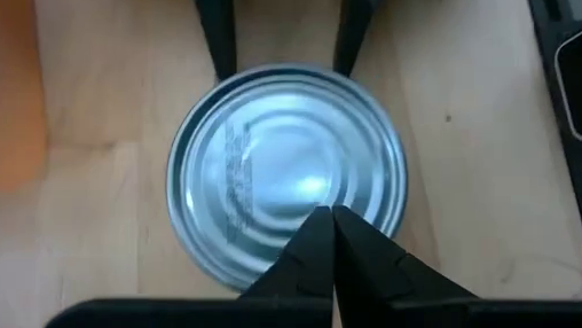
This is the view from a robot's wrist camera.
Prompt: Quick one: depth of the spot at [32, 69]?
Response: Roughly 16.2 centimeters.

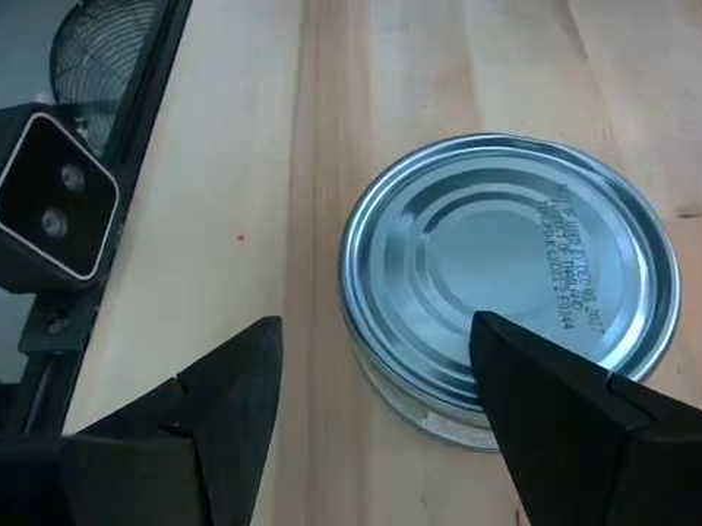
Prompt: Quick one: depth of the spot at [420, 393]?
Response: Roughly 10.5 centimeters.

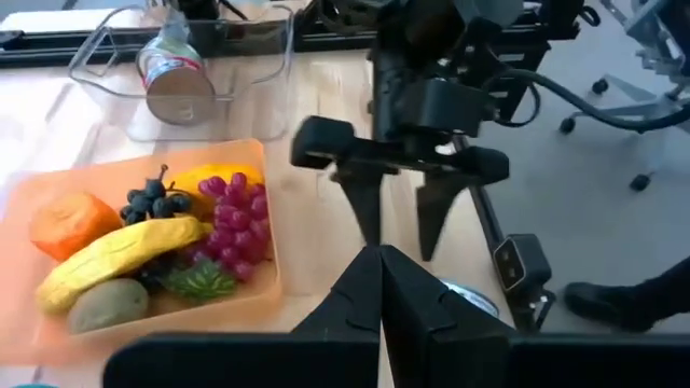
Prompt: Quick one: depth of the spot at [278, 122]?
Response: Roughly 49.7 centimeters.

